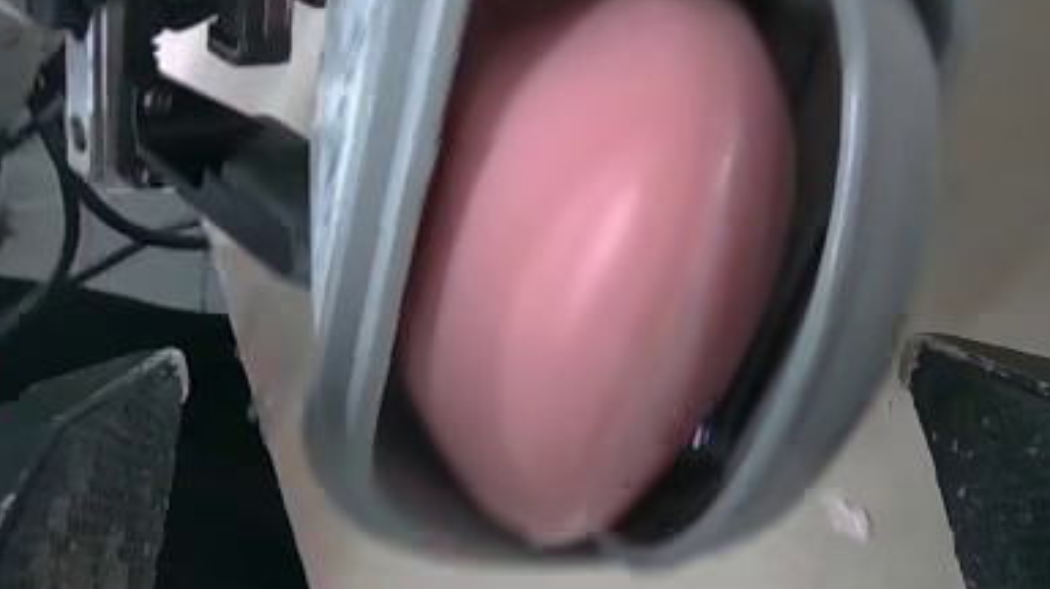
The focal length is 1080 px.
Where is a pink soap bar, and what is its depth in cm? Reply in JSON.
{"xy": [595, 254], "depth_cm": 7.0}
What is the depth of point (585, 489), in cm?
7.8
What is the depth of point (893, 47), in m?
0.070
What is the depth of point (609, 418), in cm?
7.3
